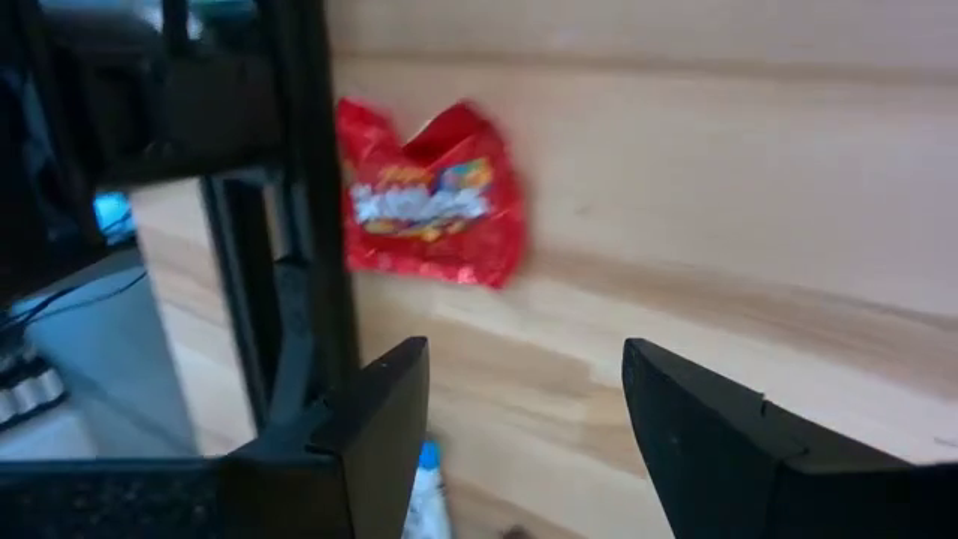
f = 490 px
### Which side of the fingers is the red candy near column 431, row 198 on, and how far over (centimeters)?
That's 2.8 centimeters to the left.

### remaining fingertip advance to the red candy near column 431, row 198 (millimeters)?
69 millimeters from the fingertips.

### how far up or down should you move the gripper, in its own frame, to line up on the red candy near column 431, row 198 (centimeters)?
You'd move 2.3 centimeters up.

